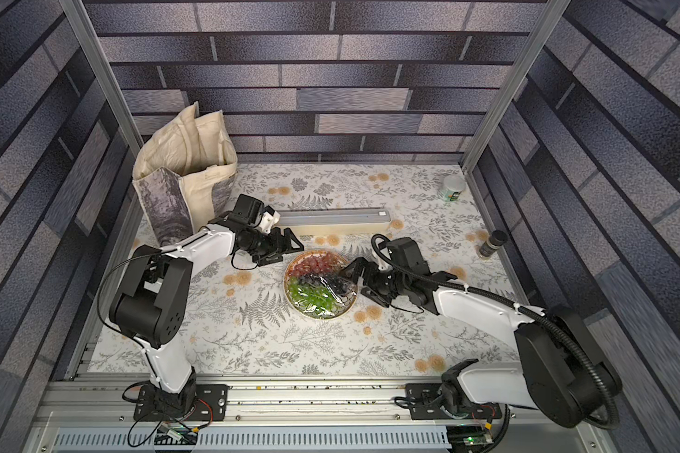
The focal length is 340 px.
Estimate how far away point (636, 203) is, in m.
0.653
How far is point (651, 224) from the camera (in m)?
0.626
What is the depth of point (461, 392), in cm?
64.7
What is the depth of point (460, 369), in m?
0.660
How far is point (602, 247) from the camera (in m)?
0.726
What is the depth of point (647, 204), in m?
0.633
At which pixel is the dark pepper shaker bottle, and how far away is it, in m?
(499, 237), 0.918 m
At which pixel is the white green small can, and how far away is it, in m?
(453, 185), 1.085 m
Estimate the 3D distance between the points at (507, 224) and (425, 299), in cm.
58.4
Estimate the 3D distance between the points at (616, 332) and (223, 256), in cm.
83.0
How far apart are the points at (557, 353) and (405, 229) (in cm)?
63.1
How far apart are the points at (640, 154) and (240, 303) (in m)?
0.928
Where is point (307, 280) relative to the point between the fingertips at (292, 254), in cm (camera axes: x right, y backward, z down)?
4.1, 1.5, 6.8
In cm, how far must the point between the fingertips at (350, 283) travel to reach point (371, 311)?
9.6
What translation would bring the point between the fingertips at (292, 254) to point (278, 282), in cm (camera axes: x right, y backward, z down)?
-3.9, -3.0, 8.6
